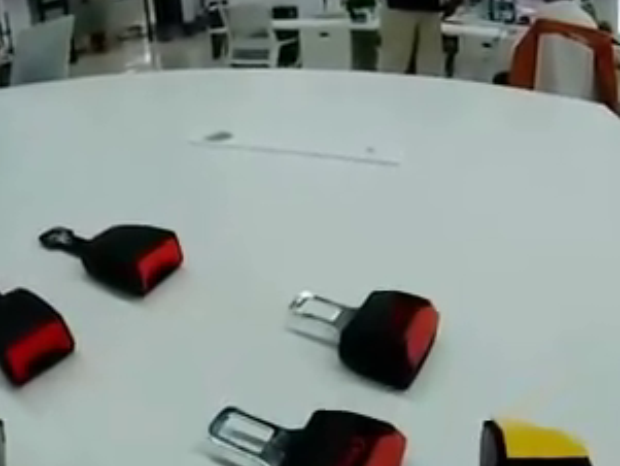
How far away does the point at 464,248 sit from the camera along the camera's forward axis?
34.8cm

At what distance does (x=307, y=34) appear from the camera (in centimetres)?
271.1

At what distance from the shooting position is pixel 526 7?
286.4 centimetres

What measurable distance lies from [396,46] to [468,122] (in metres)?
2.239

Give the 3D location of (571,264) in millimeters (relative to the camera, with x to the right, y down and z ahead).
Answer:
(226, 26, 323)

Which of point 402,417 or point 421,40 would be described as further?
point 421,40

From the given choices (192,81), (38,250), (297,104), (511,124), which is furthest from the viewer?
(192,81)

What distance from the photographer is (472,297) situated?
291mm

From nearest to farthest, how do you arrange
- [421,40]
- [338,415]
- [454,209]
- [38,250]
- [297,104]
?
[338,415] → [38,250] → [454,209] → [297,104] → [421,40]

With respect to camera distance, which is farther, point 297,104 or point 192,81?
point 192,81

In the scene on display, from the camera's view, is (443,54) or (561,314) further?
(443,54)

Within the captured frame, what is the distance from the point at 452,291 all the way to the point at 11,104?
1.383m

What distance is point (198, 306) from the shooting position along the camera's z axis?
284mm

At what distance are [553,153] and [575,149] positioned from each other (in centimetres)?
7.3

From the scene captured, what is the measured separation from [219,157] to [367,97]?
0.401 m

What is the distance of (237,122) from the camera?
0.680 meters

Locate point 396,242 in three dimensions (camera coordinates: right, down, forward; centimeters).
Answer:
(7.2, 0.7, 35.7)

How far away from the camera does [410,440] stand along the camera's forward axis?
19.5cm

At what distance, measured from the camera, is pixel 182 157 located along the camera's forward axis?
1.778 feet

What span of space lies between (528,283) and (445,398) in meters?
0.137

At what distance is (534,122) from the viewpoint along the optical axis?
70.5 cm

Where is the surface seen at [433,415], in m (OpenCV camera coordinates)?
(0.068, 0.093, 0.207)

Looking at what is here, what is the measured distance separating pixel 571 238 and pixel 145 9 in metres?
6.485
